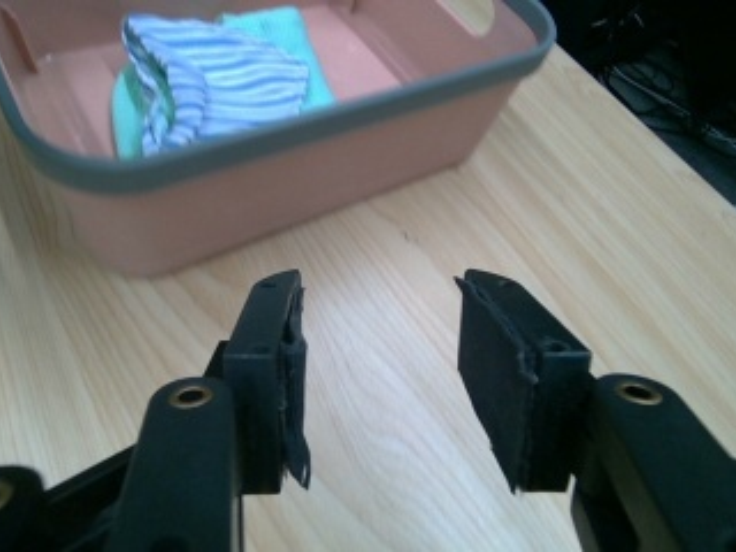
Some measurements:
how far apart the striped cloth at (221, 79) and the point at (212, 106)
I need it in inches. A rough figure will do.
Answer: 1in
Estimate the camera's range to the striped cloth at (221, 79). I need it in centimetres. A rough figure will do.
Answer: 29cm
